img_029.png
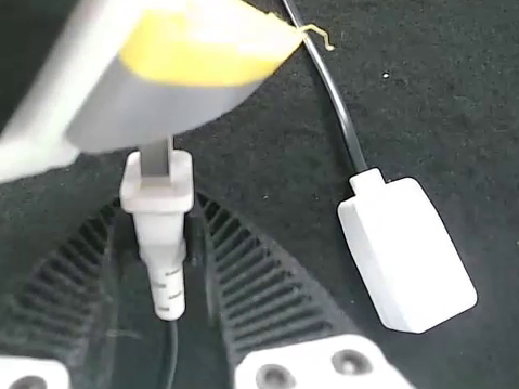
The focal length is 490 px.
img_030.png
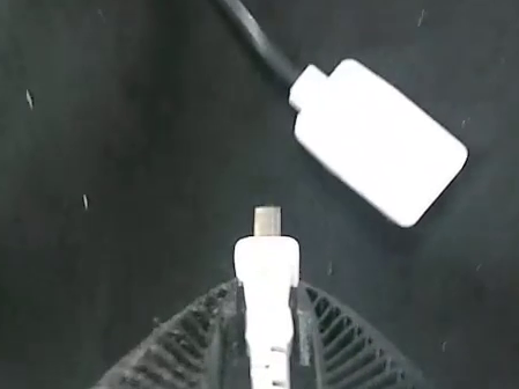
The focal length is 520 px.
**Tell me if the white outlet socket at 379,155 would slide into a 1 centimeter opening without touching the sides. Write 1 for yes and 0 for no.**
0

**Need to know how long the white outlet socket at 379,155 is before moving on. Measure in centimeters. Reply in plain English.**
The object referred to as the white outlet socket at 379,155 is roughly 5.7 centimeters long.

